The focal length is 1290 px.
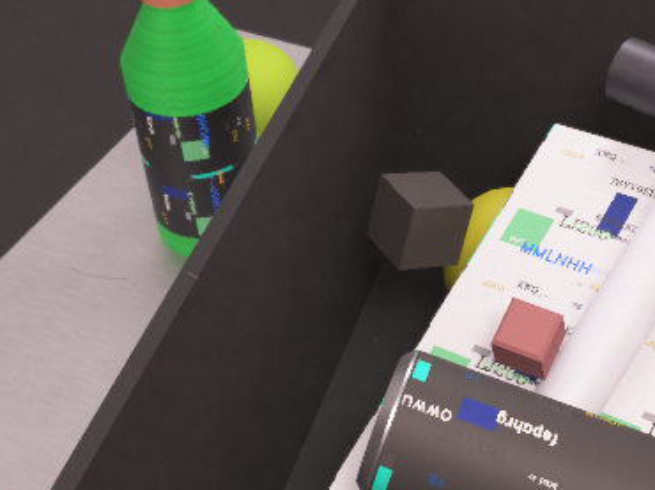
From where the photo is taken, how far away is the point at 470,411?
415 millimetres

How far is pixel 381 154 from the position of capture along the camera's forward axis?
0.64m

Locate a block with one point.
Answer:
[528, 338]

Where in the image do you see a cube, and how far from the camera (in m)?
(420, 220), 0.531 m

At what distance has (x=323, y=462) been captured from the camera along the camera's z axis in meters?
0.58

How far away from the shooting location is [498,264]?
512 mm

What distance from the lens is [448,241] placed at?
1.786 feet

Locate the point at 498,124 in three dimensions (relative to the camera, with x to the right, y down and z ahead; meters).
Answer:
(0.084, -0.059, 0.626)

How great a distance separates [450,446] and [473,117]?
25.4cm

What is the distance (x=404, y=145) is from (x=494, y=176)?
0.159 ft

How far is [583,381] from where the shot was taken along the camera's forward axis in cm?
45.5

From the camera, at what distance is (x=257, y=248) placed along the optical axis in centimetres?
48.9

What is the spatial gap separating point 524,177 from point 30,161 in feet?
4.76

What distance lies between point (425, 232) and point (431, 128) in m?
0.12

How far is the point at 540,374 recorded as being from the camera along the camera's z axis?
0.46m

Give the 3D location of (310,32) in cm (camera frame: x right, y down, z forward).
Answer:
(-2.7, -34.3, 207.8)
